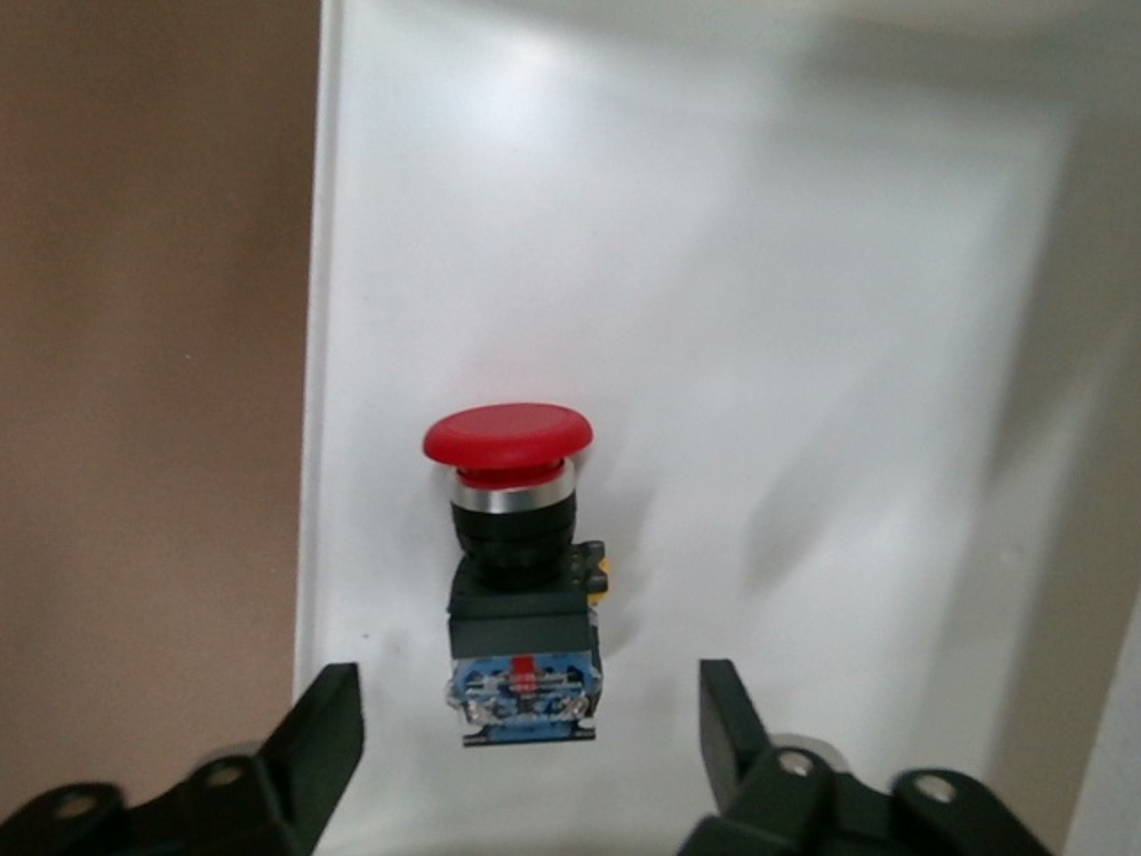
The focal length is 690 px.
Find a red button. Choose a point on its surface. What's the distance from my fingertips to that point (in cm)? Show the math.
Where the fingertips would meet: pixel (529, 682), depth ~ 16.4 cm
Red button: pixel (501, 444), depth ~ 18.3 cm
Ahead = object depth - fingertip depth = 18.3 - 16.4 = 1.9 cm
Right of the fingertips ~ -0.8 cm
Down from the fingertips ~ -5.6 cm
Straight-line distance = sqrt(ahead**2 + right**2 + down**2) = sqrt(1.9**2 + (-0.8)**2 + (-5.6)**2) = 6.0 cm
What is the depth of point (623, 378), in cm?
21.5
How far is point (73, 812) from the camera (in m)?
0.098
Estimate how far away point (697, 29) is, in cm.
19.2
